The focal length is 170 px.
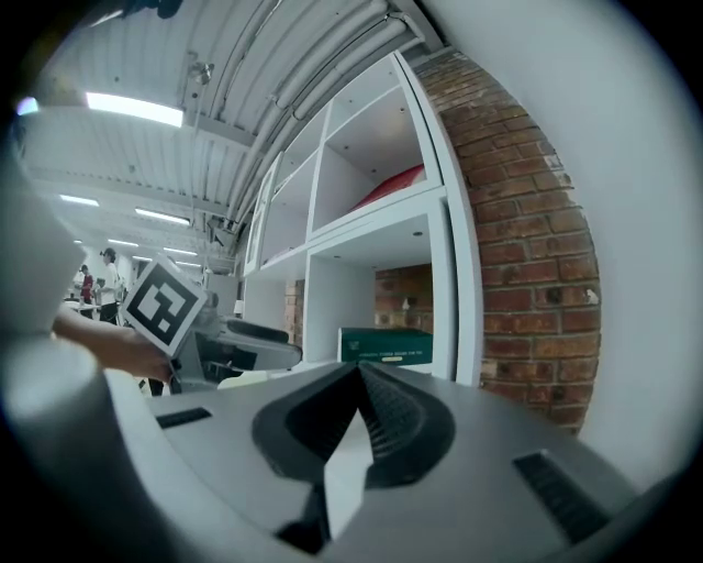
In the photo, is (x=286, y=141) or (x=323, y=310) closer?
(x=323, y=310)

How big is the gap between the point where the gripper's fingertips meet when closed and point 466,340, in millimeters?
116

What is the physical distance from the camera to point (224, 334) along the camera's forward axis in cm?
13.8

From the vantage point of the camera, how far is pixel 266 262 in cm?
64.3

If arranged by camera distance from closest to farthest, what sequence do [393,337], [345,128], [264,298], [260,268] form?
[393,337] < [345,128] < [260,268] < [264,298]

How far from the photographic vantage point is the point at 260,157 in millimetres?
1529

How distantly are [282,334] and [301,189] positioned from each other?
584 millimetres

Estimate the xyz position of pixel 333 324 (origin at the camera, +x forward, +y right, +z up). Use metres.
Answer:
(0.375, -0.050, -0.104)

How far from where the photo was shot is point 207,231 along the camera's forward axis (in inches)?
131.25

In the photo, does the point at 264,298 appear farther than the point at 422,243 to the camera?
Yes

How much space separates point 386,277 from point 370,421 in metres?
0.505

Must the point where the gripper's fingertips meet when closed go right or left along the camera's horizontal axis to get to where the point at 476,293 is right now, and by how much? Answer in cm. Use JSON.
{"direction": "right", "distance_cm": 13.1}

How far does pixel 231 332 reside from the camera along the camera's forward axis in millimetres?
148

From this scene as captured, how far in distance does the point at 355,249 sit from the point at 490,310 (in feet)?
1.196

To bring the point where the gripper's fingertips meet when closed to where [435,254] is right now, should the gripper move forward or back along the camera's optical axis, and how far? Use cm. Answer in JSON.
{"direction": "forward", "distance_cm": 5.5}

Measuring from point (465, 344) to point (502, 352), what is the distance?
1.076 feet

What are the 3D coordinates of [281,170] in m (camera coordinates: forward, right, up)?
(0.717, -0.373, 0.557)

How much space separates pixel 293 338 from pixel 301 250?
0.811m

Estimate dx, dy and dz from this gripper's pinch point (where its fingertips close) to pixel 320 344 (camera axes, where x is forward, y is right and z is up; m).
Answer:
(0.238, -0.069, -0.088)

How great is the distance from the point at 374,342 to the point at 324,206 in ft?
1.060

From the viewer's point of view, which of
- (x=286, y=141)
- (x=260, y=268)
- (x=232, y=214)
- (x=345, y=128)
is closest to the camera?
(x=345, y=128)

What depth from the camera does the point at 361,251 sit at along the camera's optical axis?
12.51 inches

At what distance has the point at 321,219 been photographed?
1.215ft

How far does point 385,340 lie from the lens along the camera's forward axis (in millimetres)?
246

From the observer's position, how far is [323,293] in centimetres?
36.3

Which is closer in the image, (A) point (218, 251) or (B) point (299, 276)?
(B) point (299, 276)

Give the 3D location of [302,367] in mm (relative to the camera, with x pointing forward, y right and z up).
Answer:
(314, -109, -182)
